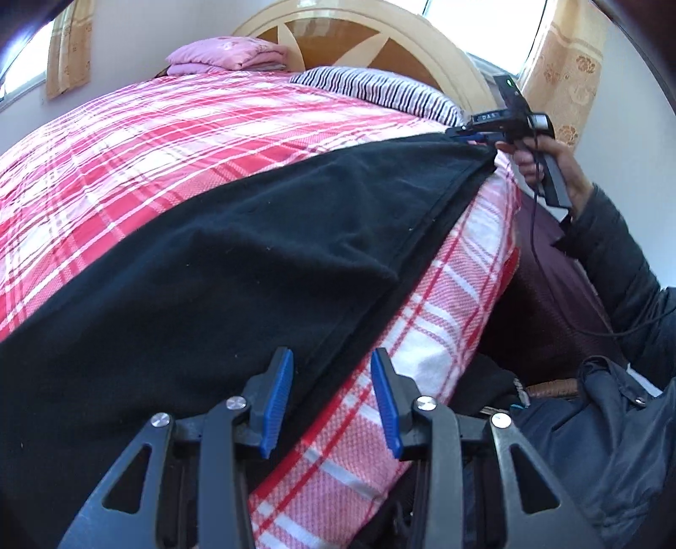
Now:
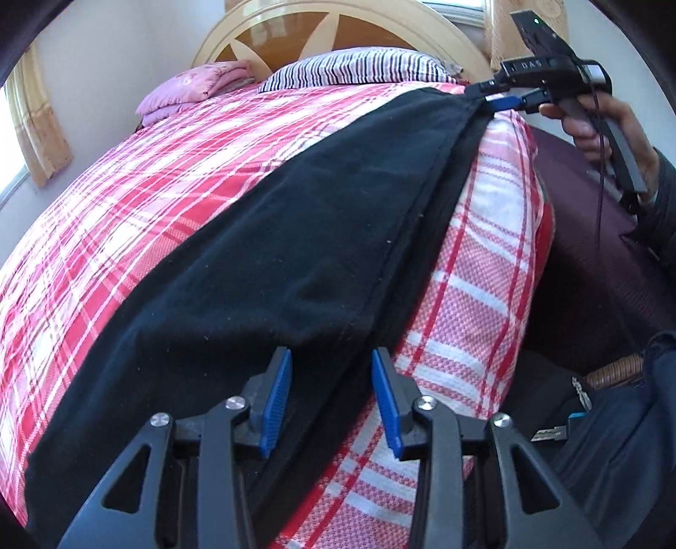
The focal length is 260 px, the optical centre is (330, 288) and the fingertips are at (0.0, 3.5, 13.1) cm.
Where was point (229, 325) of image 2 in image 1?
[289, 245]
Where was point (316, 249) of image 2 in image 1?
[359, 216]
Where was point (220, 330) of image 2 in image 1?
[282, 246]
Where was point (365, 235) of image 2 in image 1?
[393, 220]
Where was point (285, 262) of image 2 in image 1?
[336, 217]
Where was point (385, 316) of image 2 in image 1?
[403, 274]
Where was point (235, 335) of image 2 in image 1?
[293, 254]
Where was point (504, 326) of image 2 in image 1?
[476, 310]
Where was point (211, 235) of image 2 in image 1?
[267, 181]
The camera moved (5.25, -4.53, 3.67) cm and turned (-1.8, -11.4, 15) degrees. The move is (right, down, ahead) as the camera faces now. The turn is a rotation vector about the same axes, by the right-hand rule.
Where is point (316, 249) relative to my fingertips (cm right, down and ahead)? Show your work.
In image 1: (359, 216)
Lens distortion: small
Without the rotation = (359, 216) rotated by (1.8, 11.4, -15) degrees = (391, 192)
Disparity in x = 391 - 316 = 75 px
Pixels from centre = 391 - 330 = 61 px
Depth = (focal length * move right - pixels from centre * move ahead) / disparity = (260 * 5.25 - 61 * 3.67) / 75 = (1365 - 223.87) / 75 = 1141.13 / 75 = 15.2 cm
Right of the camera = (x - centre x) * depth / focal length = (316 - 330) * 15.2 / 260 = -0.8 cm
Down from the camera = (y - centre y) * depth / focal length = (249 - 288) * 15.2 / 260 = -2.3 cm
From the fingertips = (right, down, depth) - fingertips = (-0.8, -2.3, 15.2) - (0.0, 3.5, 13.1) = (-0.8, -5.8, 2.1) cm
Between the fingers? no
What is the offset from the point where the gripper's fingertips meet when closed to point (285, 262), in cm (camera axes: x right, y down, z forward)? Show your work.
In image 1: (336, 217)
Lens distortion: small
Without the rotation = (336, 217) rotated by (1.8, 11.4, -15) degrees = (368, 201)
Disparity in x = 368 - 285 = 83 px
Pixels from centre = 368 - 330 = 38 px
Depth = (focal length * move right - pixels from centre * move ahead) / disparity = (260 * 5.25 - 38 * 3.67) / 83 = (1365 - 139.46) / 83 = 1225.54 / 83 = 14.8 cm
Right of the camera = (x - centre x) * depth / focal length = (285 - 330) * 14.8 / 260 = -2.6 cm
Down from the camera = (y - centre y) * depth / focal length = (262 - 288) * 14.8 / 260 = -1.5 cm
From the fingertips = (right, down, depth) - fingertips = (-2.6, -1.5, 14.8) - (0.0, 3.5, 13.1) = (-2.6, -5.0, 1.7) cm
Between the fingers? no
